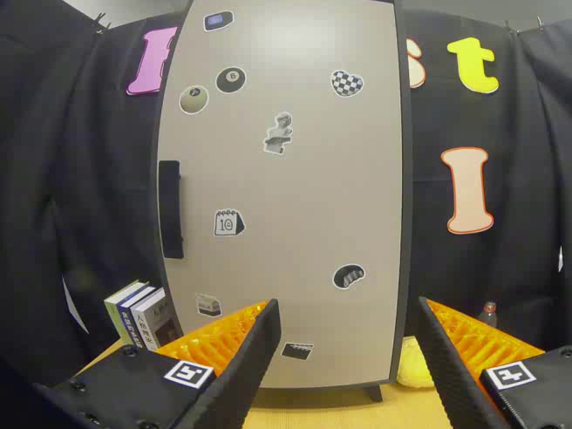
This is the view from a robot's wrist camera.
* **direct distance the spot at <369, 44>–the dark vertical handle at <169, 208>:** 0.412 m
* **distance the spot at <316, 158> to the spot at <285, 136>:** 0.055 m
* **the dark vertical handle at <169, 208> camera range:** 0.394 m
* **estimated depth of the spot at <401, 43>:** 0.351 m
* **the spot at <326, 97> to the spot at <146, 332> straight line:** 0.646 m
